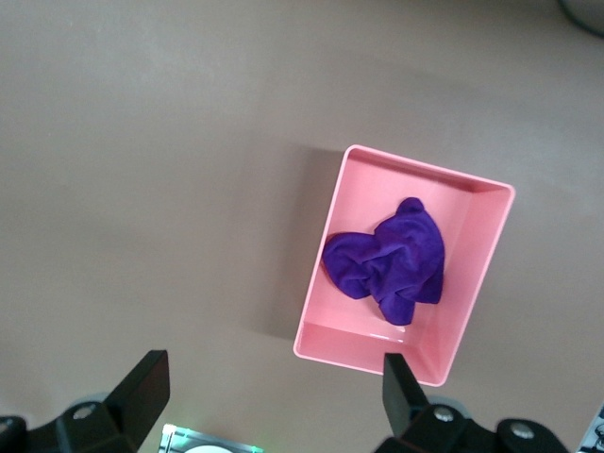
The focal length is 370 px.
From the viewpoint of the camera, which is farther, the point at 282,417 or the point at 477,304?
the point at 282,417

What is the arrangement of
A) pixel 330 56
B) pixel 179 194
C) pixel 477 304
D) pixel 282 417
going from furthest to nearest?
pixel 282 417
pixel 477 304
pixel 179 194
pixel 330 56

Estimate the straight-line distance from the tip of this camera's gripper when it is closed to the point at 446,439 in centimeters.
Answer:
8.5

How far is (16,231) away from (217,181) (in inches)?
13.72

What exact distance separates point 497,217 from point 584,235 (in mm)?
218

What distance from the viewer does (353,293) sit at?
61.2 centimetres

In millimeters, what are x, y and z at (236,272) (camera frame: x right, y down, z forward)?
(-114, 74, 615)

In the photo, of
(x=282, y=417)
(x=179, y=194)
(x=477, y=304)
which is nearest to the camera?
(x=179, y=194)

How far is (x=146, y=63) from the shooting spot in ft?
1.787

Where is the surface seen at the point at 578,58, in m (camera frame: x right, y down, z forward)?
(0.413, -0.256, 0.545)

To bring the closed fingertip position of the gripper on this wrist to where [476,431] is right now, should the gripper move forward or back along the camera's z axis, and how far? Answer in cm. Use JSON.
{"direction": "back", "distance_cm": 6.0}

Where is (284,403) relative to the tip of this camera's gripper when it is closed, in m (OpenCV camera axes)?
(-0.026, 0.263, 0.506)

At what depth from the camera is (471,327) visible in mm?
638

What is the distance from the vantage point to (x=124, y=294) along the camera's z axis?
2.045ft

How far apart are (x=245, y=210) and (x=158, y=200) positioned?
0.142 m

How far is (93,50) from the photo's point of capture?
0.541m

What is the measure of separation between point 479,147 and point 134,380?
58.8cm

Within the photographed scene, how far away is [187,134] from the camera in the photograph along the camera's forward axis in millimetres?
565

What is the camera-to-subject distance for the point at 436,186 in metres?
0.588

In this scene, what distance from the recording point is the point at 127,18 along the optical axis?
533 mm

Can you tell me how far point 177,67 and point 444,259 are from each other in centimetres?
52.3

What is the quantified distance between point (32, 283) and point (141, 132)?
32.7cm

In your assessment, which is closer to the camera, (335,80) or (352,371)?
(335,80)

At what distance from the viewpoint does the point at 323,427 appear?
0.681 metres

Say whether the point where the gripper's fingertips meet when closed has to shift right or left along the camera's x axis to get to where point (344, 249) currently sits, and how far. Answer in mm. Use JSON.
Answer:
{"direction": "right", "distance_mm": 77}

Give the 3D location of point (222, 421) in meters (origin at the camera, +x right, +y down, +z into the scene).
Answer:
(-0.154, 0.362, 0.678)

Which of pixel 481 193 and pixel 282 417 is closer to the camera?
pixel 481 193
